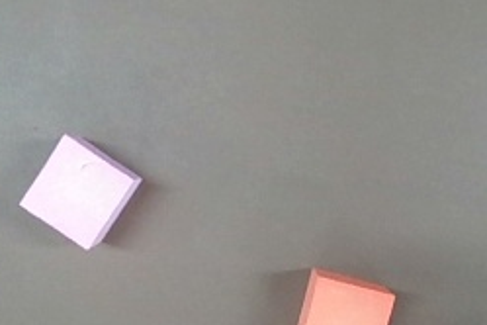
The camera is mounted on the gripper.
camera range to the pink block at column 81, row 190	55.5 centimetres.
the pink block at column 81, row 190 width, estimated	6.2 centimetres.
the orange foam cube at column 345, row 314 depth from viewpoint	56.5 centimetres.
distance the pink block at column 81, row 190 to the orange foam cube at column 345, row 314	21.5 centimetres.
